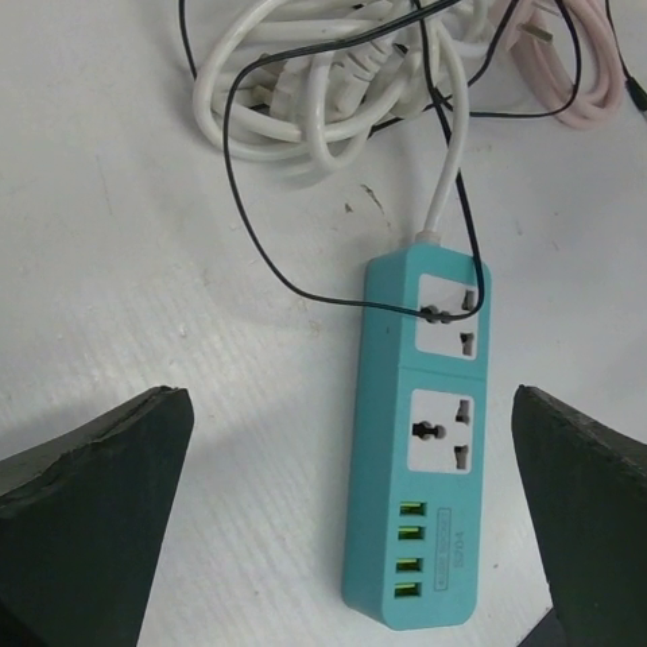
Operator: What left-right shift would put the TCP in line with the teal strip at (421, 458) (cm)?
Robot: right: 2.9 centimeters
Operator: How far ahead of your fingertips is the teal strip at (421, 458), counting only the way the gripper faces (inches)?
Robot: 1.2 inches
